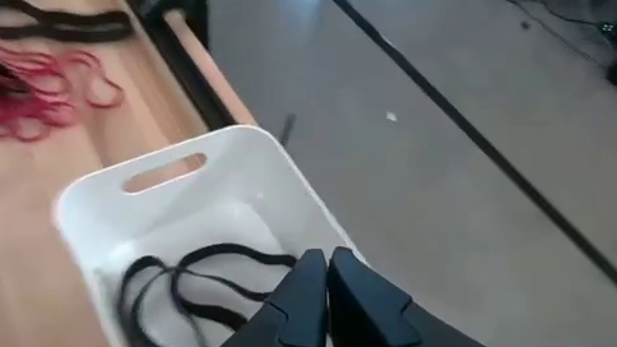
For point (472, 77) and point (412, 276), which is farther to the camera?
point (472, 77)

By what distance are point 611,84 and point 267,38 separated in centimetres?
180.9

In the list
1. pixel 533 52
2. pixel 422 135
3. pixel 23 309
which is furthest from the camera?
pixel 533 52

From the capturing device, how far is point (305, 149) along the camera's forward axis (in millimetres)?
1581

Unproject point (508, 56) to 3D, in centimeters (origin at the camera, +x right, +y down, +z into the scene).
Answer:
(103.4, -60.3, 222.3)

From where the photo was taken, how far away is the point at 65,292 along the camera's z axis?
269 mm

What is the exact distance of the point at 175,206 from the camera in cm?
29.8

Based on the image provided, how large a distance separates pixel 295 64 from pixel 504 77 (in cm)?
104.9

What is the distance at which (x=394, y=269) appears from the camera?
4.368 feet

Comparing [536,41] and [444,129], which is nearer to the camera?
[444,129]

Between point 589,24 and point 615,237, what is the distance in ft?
5.311

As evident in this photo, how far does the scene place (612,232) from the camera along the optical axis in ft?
5.274

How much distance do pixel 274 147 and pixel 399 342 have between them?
22.4 centimetres

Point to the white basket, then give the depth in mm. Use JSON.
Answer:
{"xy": [182, 221], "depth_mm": 310}

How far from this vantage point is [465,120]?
1.847 metres

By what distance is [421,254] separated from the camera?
1.384 metres

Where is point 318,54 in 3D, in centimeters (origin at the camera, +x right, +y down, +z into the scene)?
(4.2, -54.8, 195.2)

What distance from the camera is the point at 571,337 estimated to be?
1.298m
